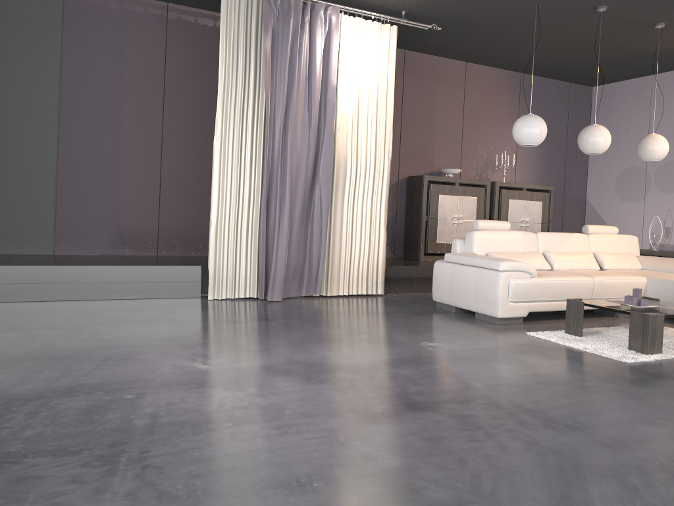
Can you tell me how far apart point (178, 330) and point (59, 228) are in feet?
8.41

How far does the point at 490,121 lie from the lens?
8230 millimetres

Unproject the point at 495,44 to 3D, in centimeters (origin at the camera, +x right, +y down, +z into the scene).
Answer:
(193, -219, 713)

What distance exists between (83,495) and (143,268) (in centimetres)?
368

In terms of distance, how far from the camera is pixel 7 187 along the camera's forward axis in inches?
222

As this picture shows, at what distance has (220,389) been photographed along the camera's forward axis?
9.09 ft

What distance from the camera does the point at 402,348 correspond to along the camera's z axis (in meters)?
3.81

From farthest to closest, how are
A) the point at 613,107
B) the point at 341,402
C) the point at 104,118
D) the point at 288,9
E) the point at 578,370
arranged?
the point at 613,107 → the point at 104,118 → the point at 288,9 → the point at 578,370 → the point at 341,402

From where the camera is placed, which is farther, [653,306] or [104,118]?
[104,118]

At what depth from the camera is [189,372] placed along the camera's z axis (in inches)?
119

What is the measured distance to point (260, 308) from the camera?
504cm

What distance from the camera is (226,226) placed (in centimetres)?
541

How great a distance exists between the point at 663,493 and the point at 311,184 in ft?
13.8

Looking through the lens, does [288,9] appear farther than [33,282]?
Yes

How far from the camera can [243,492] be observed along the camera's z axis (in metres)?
1.78

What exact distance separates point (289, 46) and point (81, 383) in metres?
3.71

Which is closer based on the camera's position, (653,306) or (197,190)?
(653,306)

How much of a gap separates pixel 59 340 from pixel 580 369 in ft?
10.4

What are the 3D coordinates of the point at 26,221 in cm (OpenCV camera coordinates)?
(-304, -2, 572)

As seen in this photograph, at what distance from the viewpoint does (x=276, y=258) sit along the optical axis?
17.9 ft

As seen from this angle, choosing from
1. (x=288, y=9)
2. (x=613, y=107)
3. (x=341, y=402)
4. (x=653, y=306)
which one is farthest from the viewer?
(x=613, y=107)

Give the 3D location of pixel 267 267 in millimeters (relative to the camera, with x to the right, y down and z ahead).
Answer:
(-652, 410, 5477)

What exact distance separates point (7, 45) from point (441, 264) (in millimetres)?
4639
